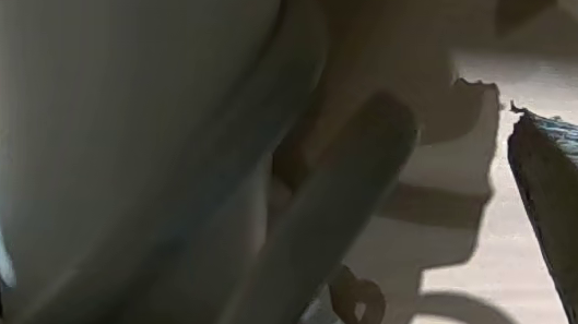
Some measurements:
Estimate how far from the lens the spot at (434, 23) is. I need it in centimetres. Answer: roughly 13.8 centimetres
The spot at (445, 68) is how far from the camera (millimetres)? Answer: roughly 142 millimetres
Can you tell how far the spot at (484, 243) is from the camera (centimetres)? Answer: roughly 16.0 centimetres
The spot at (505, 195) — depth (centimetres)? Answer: roughly 15.8 centimetres
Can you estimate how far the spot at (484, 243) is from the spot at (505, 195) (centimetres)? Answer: roughly 1.1 centimetres
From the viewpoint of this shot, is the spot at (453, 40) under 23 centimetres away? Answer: yes
